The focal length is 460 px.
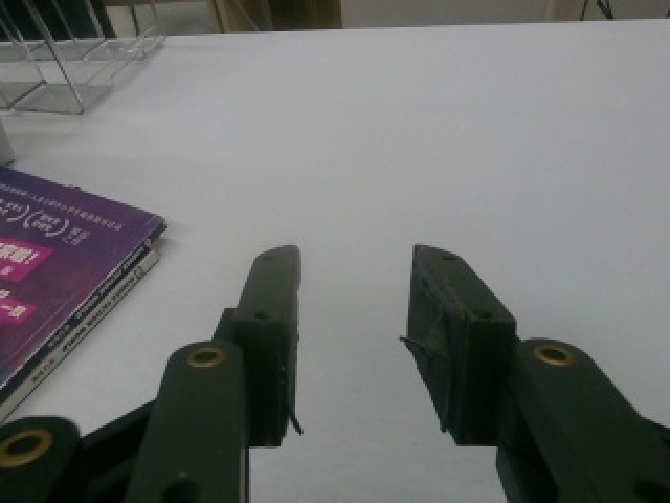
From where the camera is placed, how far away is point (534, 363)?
0.07 m

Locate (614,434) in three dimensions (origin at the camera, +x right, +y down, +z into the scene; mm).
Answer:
(33, 22, 56)

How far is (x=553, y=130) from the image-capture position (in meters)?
0.27

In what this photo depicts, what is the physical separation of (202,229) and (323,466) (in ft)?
0.46

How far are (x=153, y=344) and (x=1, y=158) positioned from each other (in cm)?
22.0

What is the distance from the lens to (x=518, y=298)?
0.638 feet

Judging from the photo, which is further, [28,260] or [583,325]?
[28,260]

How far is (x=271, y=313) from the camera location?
0.248 feet

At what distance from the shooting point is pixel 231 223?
245 millimetres

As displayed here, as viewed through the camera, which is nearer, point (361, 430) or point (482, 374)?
point (482, 374)

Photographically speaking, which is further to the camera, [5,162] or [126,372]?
[5,162]

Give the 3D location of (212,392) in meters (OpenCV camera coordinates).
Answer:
(-0.017, 0.019, 0.061)

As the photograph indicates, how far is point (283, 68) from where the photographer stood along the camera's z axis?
365 mm

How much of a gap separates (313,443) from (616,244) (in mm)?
159

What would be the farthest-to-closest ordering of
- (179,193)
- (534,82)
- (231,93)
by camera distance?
(231,93), (534,82), (179,193)

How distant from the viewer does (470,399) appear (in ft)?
0.25

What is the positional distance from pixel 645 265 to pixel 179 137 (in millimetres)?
278

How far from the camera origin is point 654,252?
204 mm

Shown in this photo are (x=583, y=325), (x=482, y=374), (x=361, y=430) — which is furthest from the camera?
(x=583, y=325)

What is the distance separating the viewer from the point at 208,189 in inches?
10.50

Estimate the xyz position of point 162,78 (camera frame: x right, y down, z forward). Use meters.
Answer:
(-0.146, -0.146, 0.377)

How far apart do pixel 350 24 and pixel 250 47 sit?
1.93m

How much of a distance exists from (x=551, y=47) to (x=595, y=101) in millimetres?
79
